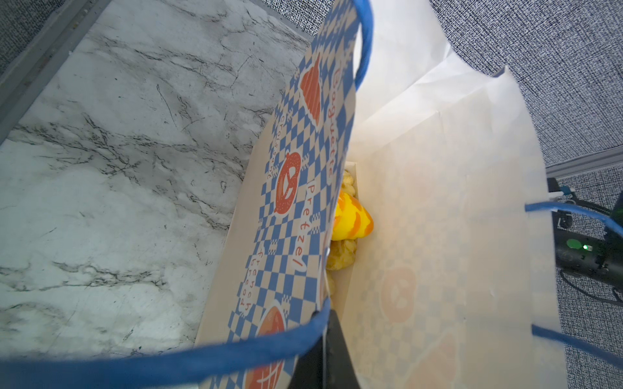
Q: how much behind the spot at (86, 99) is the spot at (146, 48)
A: By about 1.6 inches.
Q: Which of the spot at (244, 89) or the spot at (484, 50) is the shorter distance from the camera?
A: the spot at (244, 89)
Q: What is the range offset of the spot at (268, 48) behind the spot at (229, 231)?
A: Something like 4.1 inches.
